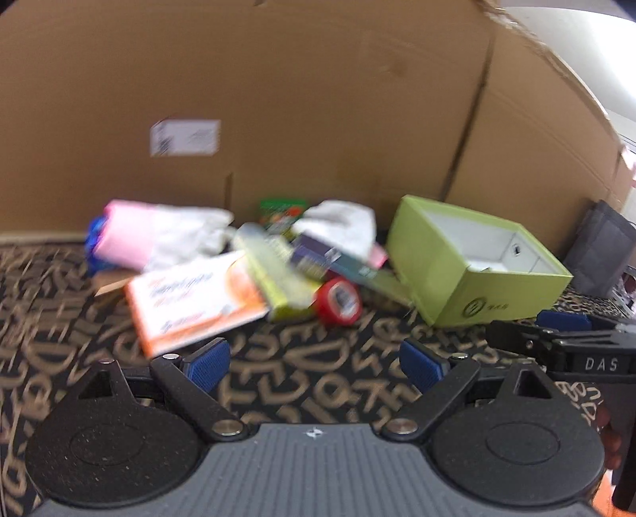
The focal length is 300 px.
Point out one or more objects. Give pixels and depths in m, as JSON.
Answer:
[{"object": "flat orange-and-white carton", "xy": [194, 302], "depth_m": 0.227}, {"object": "red tape roll", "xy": [338, 302], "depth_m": 0.274}]

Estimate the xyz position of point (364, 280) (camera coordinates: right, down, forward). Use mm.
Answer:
(50, 13, 297)

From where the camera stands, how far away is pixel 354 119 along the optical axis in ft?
1.08

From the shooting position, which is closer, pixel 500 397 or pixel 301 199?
pixel 500 397

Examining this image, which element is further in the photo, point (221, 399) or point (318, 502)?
point (221, 399)

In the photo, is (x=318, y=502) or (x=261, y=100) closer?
(x=318, y=502)

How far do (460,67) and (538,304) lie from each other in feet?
1.19

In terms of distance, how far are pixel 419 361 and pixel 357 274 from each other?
0.624 ft

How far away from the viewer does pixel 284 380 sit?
8.61 inches

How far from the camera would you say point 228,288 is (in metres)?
0.25

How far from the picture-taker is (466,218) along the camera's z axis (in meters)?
0.41

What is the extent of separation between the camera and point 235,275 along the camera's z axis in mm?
257

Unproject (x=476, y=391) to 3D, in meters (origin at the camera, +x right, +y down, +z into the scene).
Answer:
(0.055, 0.042, 0.082)

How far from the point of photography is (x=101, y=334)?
201mm

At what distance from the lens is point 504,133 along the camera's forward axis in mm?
380

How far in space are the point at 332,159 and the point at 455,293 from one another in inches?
8.64

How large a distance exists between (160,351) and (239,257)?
0.11m

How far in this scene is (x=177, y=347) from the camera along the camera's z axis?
0.669ft
